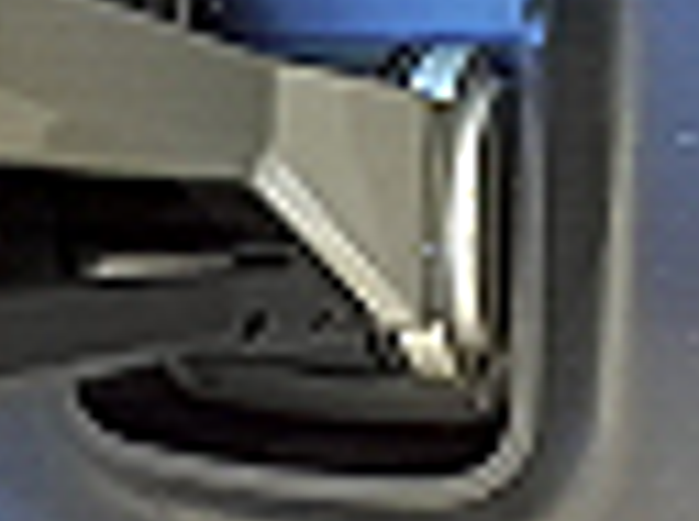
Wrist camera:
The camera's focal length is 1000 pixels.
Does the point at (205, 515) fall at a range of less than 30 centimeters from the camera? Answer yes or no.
no
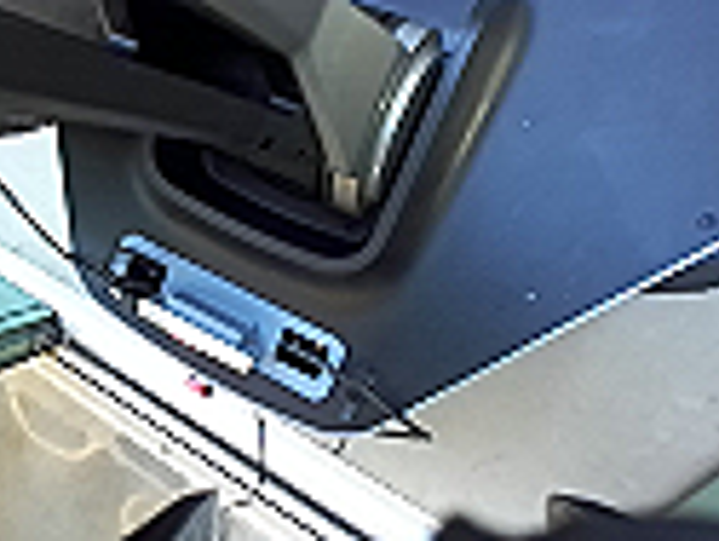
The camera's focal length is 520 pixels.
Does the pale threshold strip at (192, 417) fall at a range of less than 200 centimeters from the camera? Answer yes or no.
yes
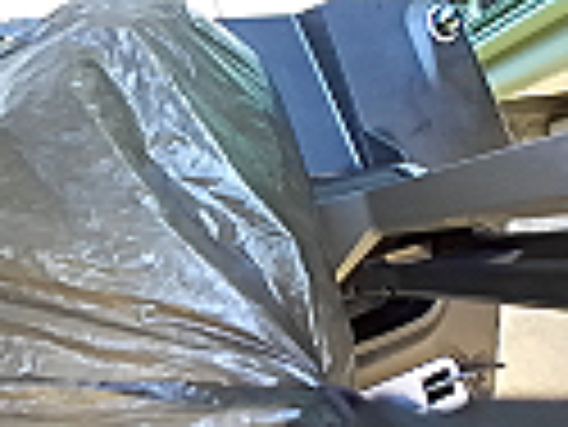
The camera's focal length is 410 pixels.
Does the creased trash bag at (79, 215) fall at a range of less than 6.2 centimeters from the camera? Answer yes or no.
no
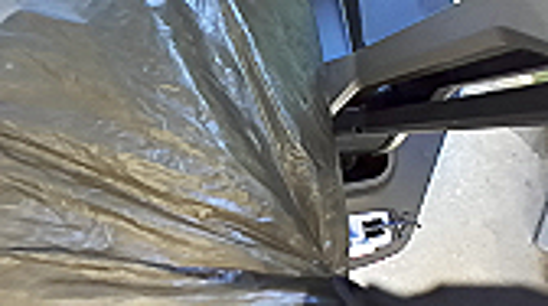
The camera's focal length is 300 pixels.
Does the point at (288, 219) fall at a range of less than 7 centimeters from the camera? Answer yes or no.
no
